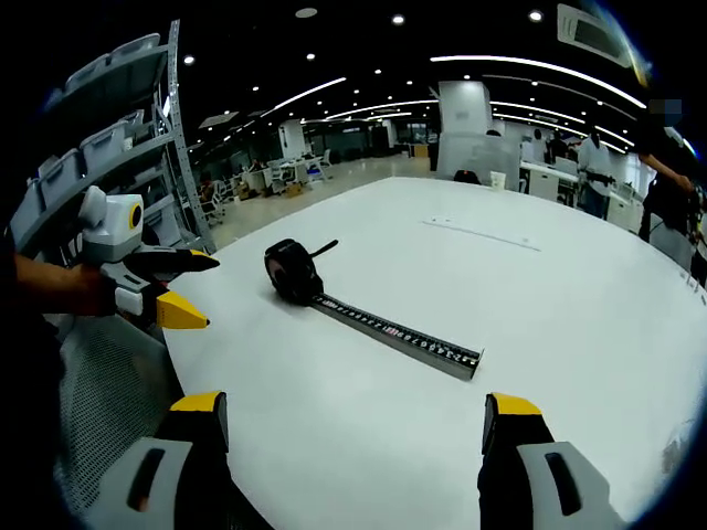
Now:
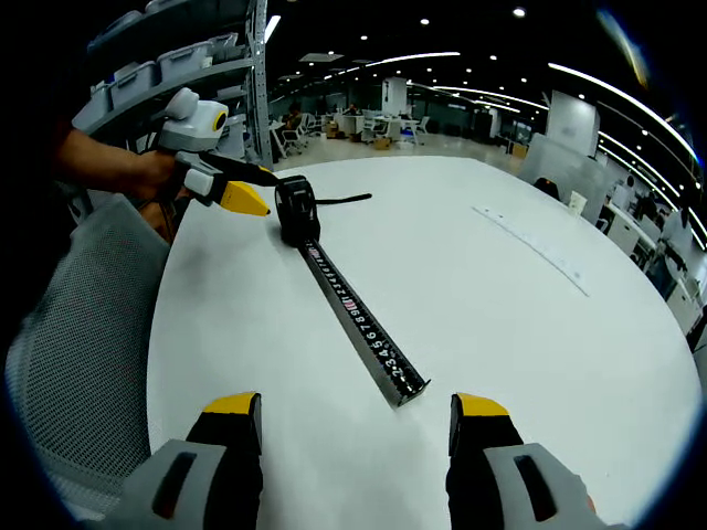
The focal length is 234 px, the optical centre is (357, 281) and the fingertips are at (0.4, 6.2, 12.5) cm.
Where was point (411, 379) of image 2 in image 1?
[470, 357]
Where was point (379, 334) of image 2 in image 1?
[428, 340]
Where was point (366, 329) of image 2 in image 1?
[417, 342]
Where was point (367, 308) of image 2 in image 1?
[406, 327]
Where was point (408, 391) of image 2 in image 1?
[472, 365]
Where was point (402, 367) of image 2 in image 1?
[459, 352]
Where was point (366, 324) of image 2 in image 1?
[414, 338]
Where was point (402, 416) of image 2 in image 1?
[477, 384]
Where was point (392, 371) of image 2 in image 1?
[454, 359]
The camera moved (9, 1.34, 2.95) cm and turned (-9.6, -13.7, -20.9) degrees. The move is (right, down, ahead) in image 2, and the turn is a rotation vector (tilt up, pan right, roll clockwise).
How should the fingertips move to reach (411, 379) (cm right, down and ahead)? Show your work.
In image 1: (470, 357)
Lens distortion: too large to triangulate
Depth ≈ 15.9 cm
Right of the camera ≈ 4.0 cm
Down from the camera ≈ 7.3 cm
Offset = (right, down, depth) - fingertips = (4.0, 7.3, 15.9) - (0.4, 6.2, 12.5) = (3.6, 1.1, 3.4) cm
Would closing now pinch that exact spot? no
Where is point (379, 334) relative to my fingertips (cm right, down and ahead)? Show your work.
In image 1: (428, 340)
Lens distortion: small
Corrected for the turn = (428, 340) rotated by (9.6, 13.7, 20.9) degrees = (468, 337)
Parallax in x = 468 - 379 = 89 px
Pixels from centre = 468 - 357 = 111 px
Depth = (focal length · move right - pixels from centre · move ahead) / parallax = (234 · 9 - 111 · 2.95) / 89 = (2106 - 327.45) / 89 = 1778.55 / 89 = 20.0 cm
Right of the camera = (x - centre x) · depth / focal length = (379 - 357) · 20.0 / 234 = 1.9 cm
Down from the camera = (y - centre y) · depth / focal length = (334 - 281) · 20.0 / 234 = 4.5 cm
Offset = (right, down, depth) - fingertips = (1.9, 4.5, 20.0) - (0.4, 6.2, 12.5) = (1.5, -1.7, 7.5) cm
Would closing now pinch that exact spot? no
